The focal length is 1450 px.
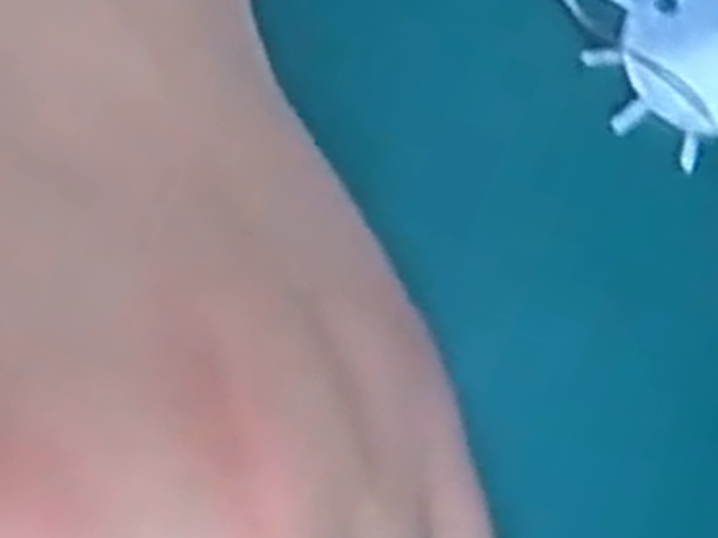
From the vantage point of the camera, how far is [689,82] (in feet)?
0.777

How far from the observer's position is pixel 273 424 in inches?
6.93

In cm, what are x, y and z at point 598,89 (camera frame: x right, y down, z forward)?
(4.0, -3.0, 24.2)

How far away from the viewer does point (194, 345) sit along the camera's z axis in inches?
6.82

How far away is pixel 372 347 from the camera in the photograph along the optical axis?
0.191m

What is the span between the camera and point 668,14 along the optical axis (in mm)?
242

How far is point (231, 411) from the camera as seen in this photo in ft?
0.569

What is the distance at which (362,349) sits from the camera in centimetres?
19.0

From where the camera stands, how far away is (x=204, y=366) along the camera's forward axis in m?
0.173

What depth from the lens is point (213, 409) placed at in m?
0.172

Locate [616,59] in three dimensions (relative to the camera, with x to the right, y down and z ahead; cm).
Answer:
(4.3, -3.5, 24.0)
